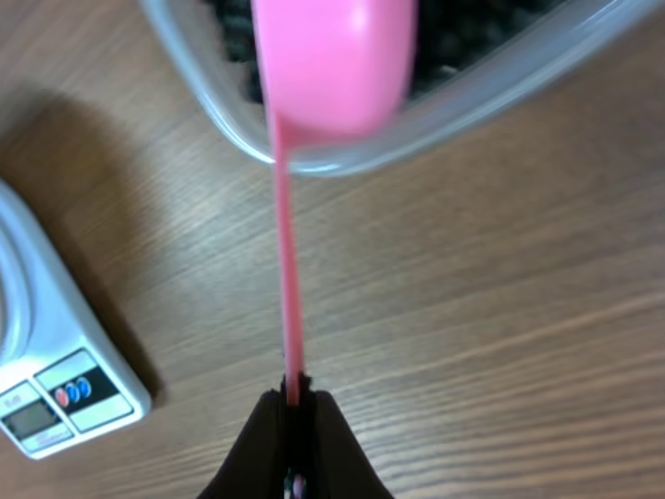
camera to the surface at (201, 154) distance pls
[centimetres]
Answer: ~23.4 cm.
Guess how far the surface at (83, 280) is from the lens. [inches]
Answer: ~11.3 in.
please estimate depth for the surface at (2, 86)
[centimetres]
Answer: ~26.1 cm.
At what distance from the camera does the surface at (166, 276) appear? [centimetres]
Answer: ~26.6 cm.
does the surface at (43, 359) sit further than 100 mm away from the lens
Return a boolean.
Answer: True
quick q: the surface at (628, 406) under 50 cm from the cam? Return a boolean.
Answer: True
